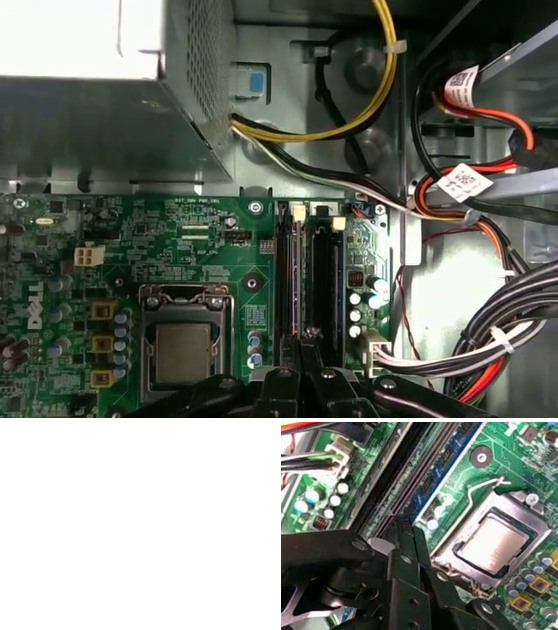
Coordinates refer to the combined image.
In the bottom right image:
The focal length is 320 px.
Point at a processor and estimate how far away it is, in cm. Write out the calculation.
Location: (497, 541)
Edge pixels: (477, 569), (505, 522)
Apparent size = √((505 - 477)² + (569 - 522)²) = 55 px
Real size ≈ 3.4 cm
Distance from the camera = focal length · real size / apparent size = 320 · 3.4 / 55 = 19.8 cm
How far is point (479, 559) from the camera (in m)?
0.199
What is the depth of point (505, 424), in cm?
16.3
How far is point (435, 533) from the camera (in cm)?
19.7
